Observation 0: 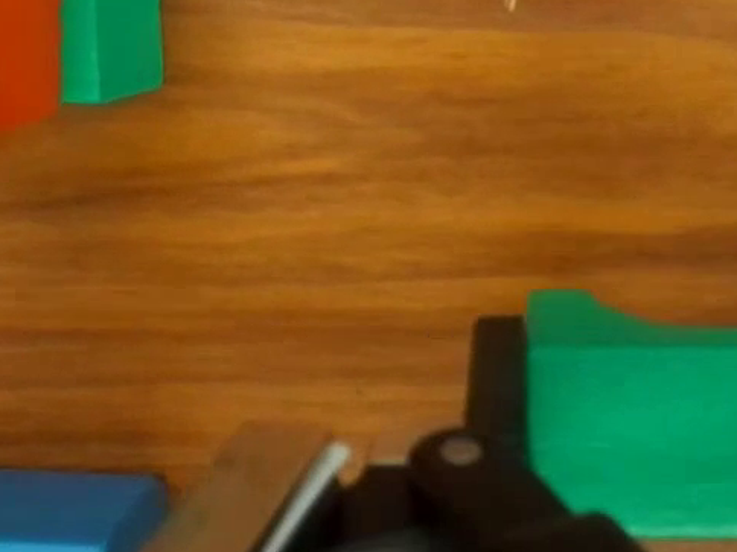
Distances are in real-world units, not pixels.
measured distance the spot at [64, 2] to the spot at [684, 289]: 117 millimetres
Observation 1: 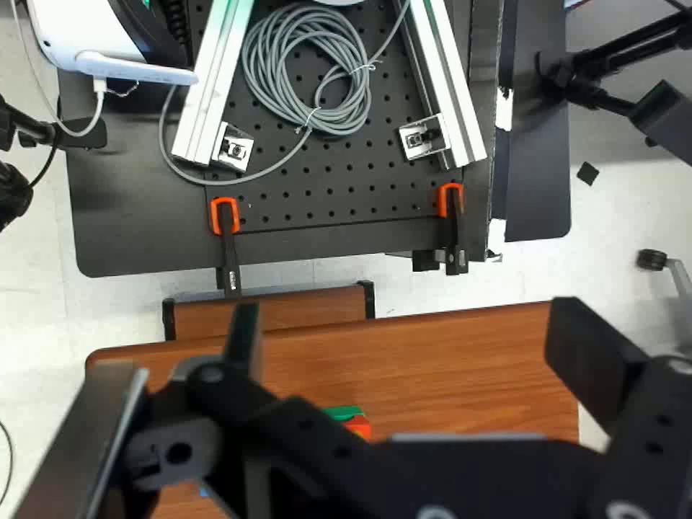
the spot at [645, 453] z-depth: 85 millimetres
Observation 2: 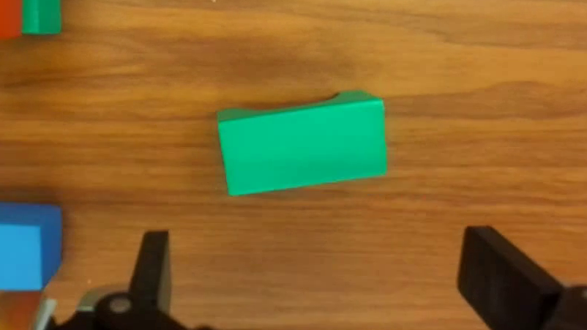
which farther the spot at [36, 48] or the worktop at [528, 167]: the worktop at [528, 167]
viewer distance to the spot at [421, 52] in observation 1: 597 millimetres
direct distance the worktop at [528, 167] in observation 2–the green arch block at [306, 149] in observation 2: 113 millimetres
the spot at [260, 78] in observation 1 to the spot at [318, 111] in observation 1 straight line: 72 millimetres
